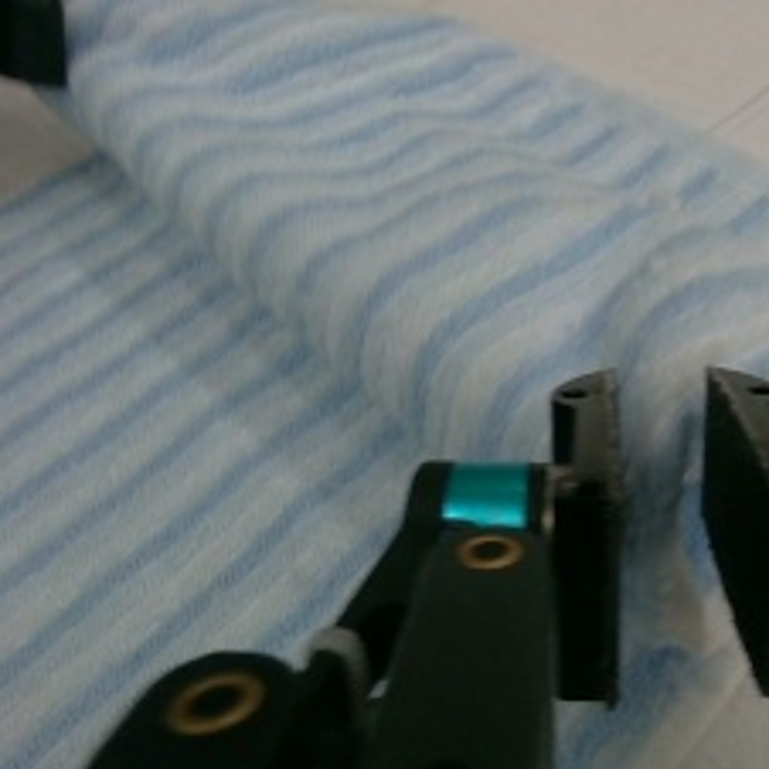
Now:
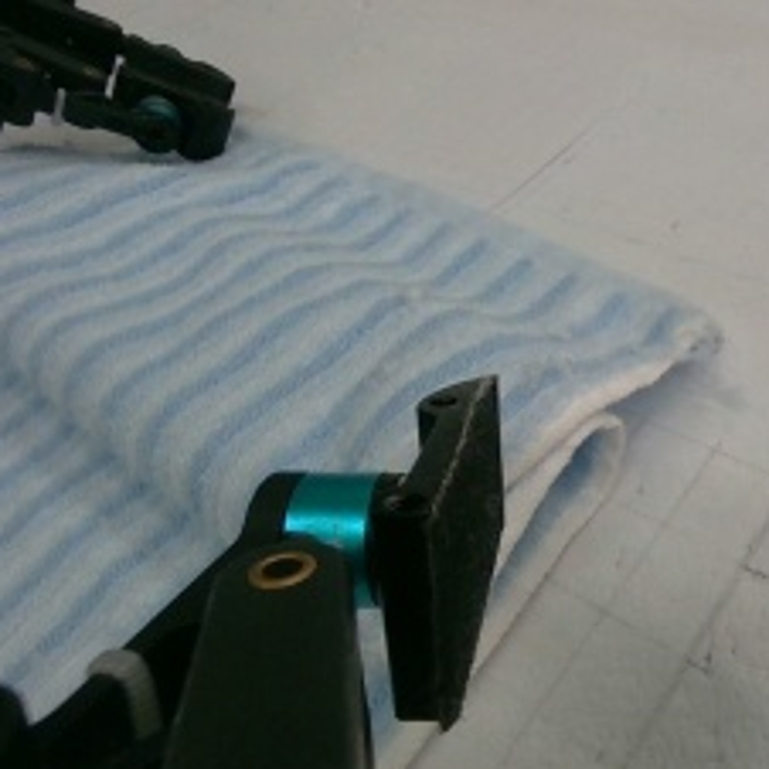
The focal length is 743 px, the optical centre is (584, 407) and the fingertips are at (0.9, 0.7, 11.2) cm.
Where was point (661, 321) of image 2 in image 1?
out of view
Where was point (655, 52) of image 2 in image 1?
out of view
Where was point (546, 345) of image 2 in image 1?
out of view
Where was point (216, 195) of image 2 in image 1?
[402, 80]
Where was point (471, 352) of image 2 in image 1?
[737, 284]
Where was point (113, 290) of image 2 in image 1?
[301, 163]
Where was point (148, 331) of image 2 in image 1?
[343, 204]
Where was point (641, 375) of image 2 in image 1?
out of view
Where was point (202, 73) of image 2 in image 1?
out of view
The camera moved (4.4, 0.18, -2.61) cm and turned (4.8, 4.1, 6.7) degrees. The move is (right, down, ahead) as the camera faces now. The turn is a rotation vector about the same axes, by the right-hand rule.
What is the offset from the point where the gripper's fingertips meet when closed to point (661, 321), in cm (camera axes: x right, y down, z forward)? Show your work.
In image 1: out of view, so can't triangulate
Depth ≈ 20.1 cm
Right of the camera = (x − centre x) × depth ÷ focal length = (661 − 584) × 20.1 ÷ 743 = 2.1 cm
Down from the camera = (y − centre y) × depth ÷ focal length = (321 − 407) × 20.1 ÷ 743 = -2.3 cm
Offset = (right, down, depth) − fingertips = (2.1, -2.3, 20.1) − (0.9, 0.7, 11.2) = (1.2, -3.0, 8.9) cm
If I closed now, would that point be between the fingertips? no
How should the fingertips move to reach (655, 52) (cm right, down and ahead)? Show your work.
In image 1: out of view, so can't triangulate
Depth ≈ 31.0 cm
Right of the camera = (x − centre x) × depth ÷ focal length = (655 − 584) × 31.0 ÷ 743 = 3.0 cm
Down from the camera = (y − centre y) × depth ÷ focal length = (52 − 407) × 31.0 ÷ 743 = -14.8 cm
Offset = (right, down, depth) − fingertips = (3.0, -14.8, 31.0) − (0.9, 0.7, 11.2) = (2.1, -15.5, 19.8) cm
If I closed now, would that point be between the fingertips? no
